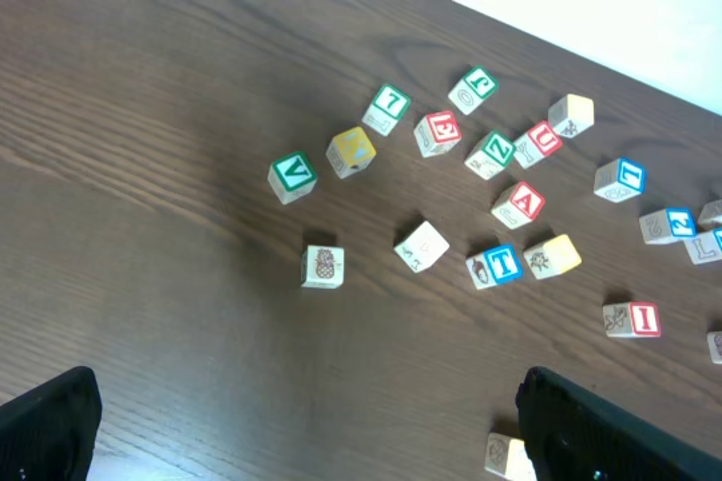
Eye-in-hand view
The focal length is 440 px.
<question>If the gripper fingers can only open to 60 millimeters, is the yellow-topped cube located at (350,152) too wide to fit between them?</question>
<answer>No.</answer>
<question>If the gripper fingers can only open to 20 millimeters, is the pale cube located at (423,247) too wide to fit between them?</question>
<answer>Yes.</answer>
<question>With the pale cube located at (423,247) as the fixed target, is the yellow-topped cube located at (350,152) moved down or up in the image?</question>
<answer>Down.</answer>
